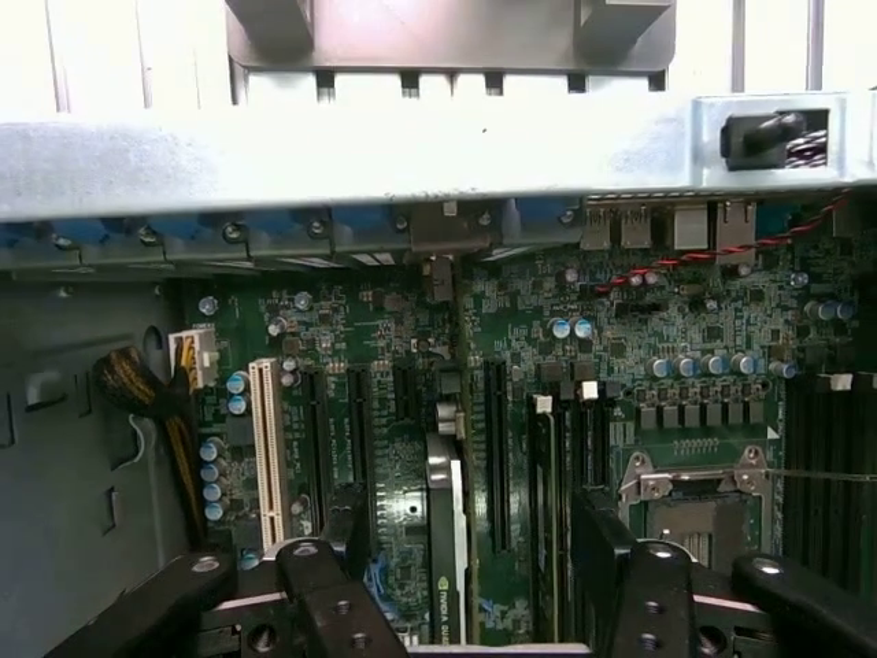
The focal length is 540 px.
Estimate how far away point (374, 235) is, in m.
0.132
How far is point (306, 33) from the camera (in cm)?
23.3
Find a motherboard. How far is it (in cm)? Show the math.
Pixel: (625, 363)
Edge pixels: (203, 462), (787, 402)
Span in the image = √((787 - 203)² + (462 - 402)²) = 587 px
Physical span ≈ 27.4 cm
Depth = focal length × physical span / span in the image = 540 × 27.4 / 587 = 25.2 cm
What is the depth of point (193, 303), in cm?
23.9
